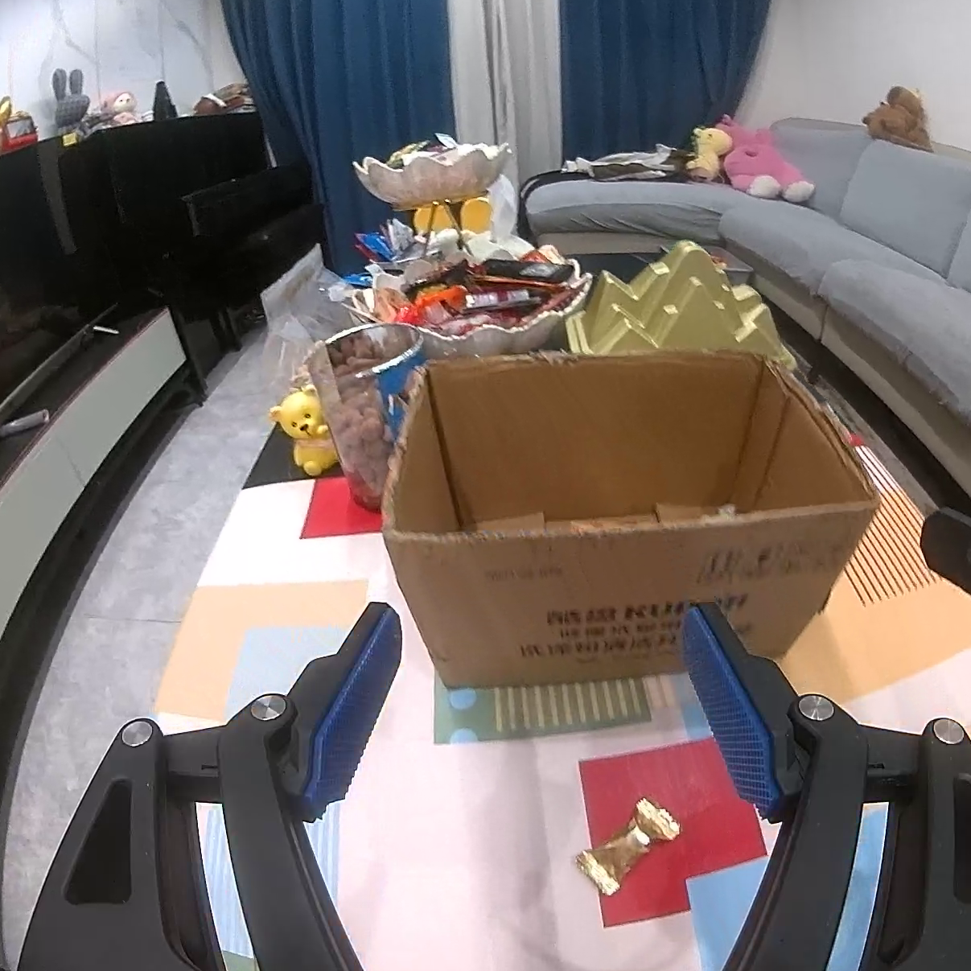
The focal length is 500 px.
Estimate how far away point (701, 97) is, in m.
1.950
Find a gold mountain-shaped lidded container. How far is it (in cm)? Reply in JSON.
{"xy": [668, 308], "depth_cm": 38.7}
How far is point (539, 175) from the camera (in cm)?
206.0
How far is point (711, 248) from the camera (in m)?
1.712
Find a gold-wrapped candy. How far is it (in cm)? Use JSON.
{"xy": [628, 844], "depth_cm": 20.5}
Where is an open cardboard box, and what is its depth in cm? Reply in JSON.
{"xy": [612, 570], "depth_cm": 20.8}
